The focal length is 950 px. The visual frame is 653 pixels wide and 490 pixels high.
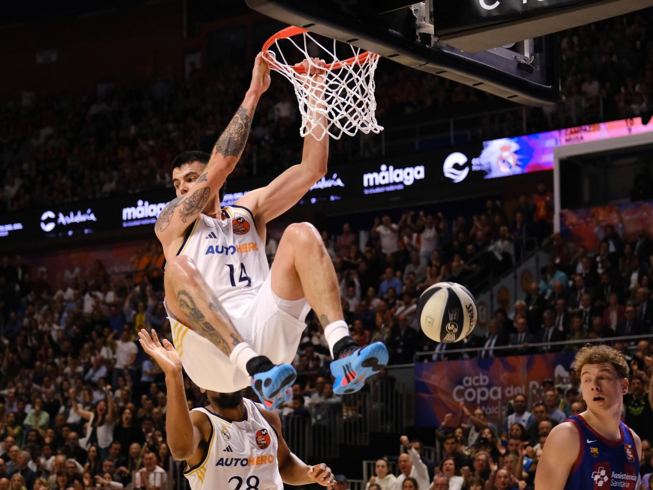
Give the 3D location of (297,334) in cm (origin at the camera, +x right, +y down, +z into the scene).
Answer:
(-16, 51, 541)

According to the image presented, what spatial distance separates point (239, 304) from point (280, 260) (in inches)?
17.4

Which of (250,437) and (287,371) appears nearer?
(287,371)

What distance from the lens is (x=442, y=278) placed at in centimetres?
1519

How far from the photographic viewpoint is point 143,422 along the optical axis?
1370 cm

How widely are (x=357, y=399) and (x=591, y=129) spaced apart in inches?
238

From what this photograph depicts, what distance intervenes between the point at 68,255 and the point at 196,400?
10236 millimetres

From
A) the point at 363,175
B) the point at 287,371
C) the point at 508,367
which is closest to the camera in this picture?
the point at 287,371

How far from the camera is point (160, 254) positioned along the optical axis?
20463 millimetres

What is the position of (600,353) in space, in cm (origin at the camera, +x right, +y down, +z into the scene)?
(143, 57, 496)

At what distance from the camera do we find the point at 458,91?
18489 mm

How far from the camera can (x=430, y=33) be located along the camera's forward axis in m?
5.25

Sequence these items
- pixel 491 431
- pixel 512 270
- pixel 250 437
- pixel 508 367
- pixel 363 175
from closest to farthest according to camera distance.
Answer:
pixel 250 437 < pixel 491 431 < pixel 508 367 < pixel 512 270 < pixel 363 175

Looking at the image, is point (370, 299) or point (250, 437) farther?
point (370, 299)

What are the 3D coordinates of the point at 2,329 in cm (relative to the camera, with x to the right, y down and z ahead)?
(-673, 176, 1974)

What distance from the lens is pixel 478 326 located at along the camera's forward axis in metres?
14.2

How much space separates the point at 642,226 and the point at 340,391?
447 inches

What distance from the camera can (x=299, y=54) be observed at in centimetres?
2137

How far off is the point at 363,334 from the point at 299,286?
891 cm

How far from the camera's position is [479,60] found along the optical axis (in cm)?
552

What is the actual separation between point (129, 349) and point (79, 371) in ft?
4.01

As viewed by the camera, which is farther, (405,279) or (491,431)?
(405,279)

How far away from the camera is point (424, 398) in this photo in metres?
13.7
